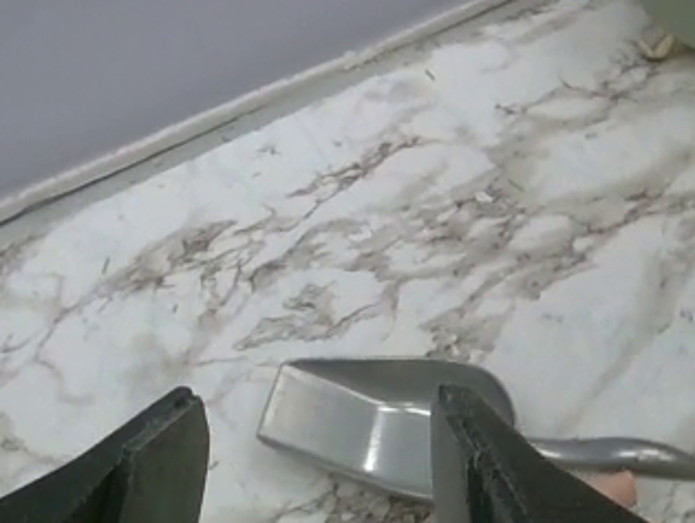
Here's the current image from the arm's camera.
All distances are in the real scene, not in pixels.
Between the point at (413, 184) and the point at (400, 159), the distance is 2.4 cm.
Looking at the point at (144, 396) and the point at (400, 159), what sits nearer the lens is the point at (144, 396).
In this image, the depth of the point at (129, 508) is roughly 9.4 cm.
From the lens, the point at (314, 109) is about 64.9 cm away.
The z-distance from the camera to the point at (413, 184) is 59.5 cm.
